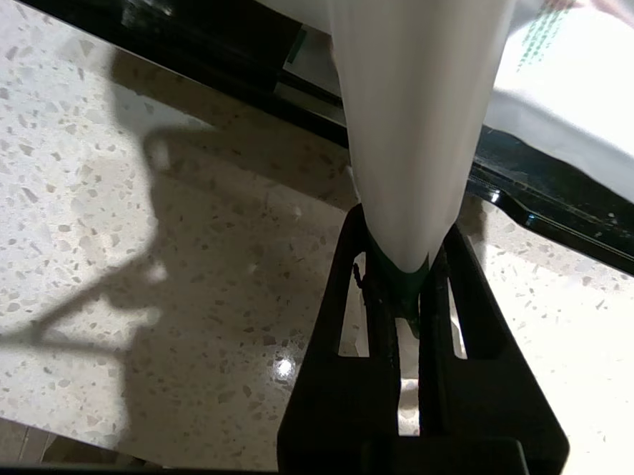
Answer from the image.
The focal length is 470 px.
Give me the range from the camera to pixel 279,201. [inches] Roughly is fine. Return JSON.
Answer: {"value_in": 6}
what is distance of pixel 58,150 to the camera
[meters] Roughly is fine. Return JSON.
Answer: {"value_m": 0.16}
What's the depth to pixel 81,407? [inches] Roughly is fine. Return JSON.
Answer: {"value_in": 8}
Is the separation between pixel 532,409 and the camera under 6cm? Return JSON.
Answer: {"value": false}
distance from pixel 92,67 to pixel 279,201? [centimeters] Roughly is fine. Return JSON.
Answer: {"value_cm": 7}
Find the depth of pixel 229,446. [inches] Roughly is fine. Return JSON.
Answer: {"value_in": 8}
